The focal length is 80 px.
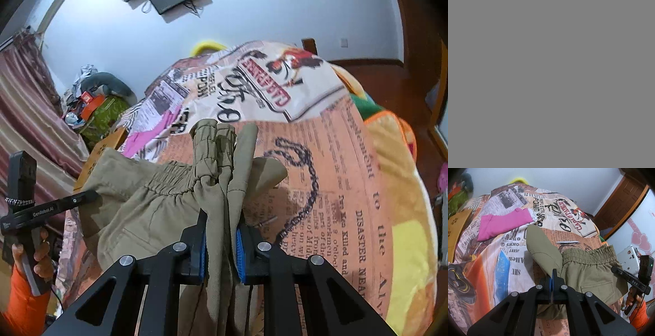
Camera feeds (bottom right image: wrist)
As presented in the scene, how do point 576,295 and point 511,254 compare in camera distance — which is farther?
point 511,254

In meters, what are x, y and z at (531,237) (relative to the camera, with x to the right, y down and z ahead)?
(-0.038, -0.026, 0.145)

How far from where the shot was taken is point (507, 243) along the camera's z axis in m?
0.233

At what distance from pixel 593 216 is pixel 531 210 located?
2328 millimetres

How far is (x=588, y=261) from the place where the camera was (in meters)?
0.206

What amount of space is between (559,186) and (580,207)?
86.1cm

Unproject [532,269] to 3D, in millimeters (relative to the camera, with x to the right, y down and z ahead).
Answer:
(-49, 45, 194)

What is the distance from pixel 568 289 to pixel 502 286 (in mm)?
156

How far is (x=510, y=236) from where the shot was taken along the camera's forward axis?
24.3 centimetres

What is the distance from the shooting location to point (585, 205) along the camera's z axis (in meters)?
1.681

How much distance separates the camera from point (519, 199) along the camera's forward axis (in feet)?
1.306

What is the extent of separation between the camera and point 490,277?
0.520 ft

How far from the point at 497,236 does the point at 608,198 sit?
8.150 ft

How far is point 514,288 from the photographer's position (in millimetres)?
146

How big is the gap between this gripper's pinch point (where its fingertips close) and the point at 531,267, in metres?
0.083

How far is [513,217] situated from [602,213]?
229.1 cm

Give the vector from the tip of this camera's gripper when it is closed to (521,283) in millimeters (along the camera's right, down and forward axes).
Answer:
(-67, 39, 30)

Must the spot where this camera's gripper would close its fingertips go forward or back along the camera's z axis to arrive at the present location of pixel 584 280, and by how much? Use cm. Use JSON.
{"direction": "forward", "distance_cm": 4.2}

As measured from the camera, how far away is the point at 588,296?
0.061m

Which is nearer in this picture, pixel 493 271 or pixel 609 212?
pixel 493 271

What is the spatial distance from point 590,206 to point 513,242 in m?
2.265

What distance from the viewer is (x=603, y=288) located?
0.520 ft

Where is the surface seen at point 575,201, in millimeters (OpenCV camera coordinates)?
(539, -1152, 1526)

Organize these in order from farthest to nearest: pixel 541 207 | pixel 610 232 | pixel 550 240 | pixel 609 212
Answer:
pixel 609 212, pixel 610 232, pixel 541 207, pixel 550 240

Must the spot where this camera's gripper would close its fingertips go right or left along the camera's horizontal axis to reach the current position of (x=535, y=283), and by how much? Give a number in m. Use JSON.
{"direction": "left", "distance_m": 0.037}

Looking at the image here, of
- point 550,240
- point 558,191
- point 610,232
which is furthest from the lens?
point 558,191

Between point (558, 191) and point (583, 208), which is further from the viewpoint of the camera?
point (583, 208)
